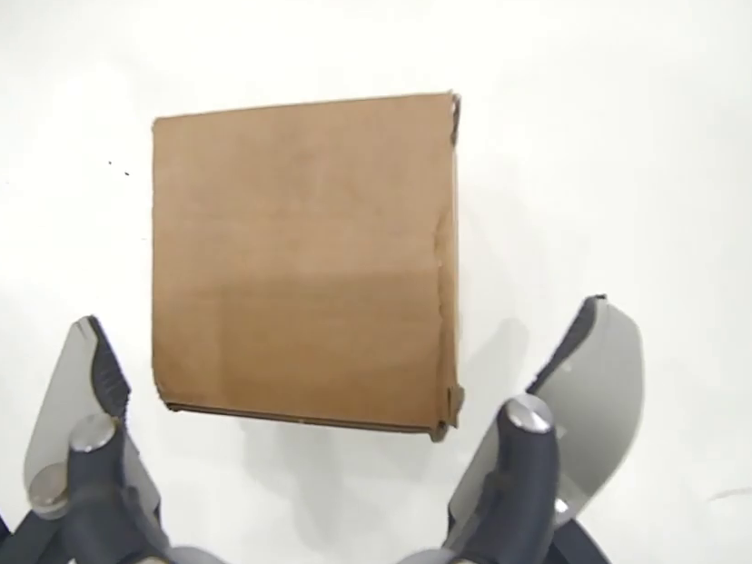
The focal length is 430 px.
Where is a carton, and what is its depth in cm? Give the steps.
Location: (302, 262)
Endpoints: (304, 104), (307, 424)
Apparent span = √((307 - 304)² + (424 - 104)²) = 320 px
True span ≈ 8.0 cm
Depth = focal length × true span / apparent span = 430 × 8.0 / 320 = 10.8 cm
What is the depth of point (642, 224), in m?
0.170
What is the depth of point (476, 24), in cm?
18.2
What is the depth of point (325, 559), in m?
0.197
